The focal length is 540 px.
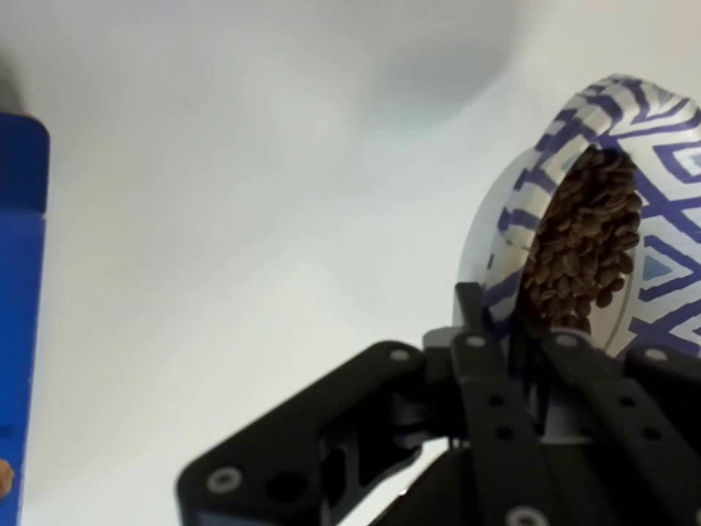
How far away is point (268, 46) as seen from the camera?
212mm

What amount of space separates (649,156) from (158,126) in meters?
0.181

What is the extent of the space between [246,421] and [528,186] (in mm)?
189

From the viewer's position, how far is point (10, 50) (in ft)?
0.585

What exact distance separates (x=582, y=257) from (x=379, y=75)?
11.7 cm

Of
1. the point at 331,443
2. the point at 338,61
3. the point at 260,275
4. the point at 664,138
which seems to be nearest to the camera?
the point at 331,443

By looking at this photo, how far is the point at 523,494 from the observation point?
0.071 meters

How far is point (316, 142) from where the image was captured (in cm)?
23.6

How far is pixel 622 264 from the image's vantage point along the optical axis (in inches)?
8.26

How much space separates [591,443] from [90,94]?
0.188 m

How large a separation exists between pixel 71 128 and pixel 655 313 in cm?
23.4

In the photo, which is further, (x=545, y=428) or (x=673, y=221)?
(x=673, y=221)

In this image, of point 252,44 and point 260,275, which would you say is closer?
point 252,44

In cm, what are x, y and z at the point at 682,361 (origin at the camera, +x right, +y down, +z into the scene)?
(7.3, 2.2, 11.3)

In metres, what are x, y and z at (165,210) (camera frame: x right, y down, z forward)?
(-0.073, -0.021, 0.218)

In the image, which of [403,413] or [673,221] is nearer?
[403,413]

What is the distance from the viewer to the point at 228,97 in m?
0.213

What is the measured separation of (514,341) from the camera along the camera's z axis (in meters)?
0.145

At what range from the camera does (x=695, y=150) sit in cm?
18.0

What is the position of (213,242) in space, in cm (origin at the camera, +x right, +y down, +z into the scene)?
(-5.8, -0.8, 23.2)

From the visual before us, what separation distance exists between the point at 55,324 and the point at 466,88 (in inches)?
8.18

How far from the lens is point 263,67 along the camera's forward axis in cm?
21.4

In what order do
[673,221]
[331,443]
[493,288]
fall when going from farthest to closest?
[673,221], [493,288], [331,443]
